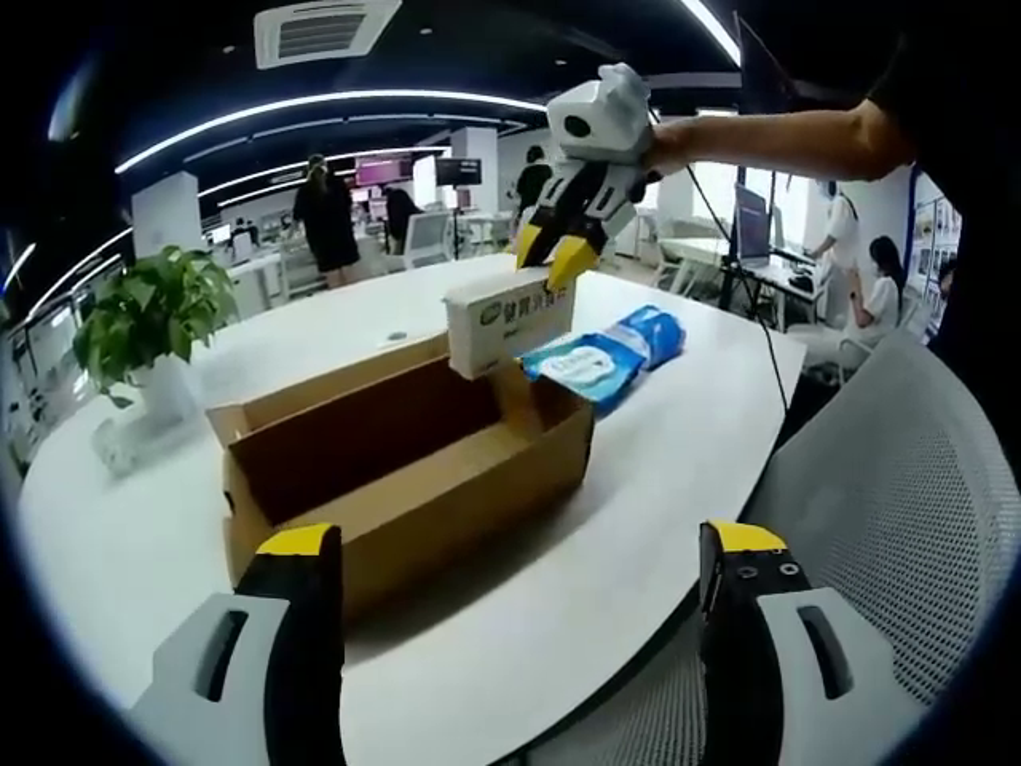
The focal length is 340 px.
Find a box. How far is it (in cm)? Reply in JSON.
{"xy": [504, 315], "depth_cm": 23.9}
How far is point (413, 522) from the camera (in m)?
0.18
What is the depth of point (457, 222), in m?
3.12
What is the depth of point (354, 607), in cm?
17.2
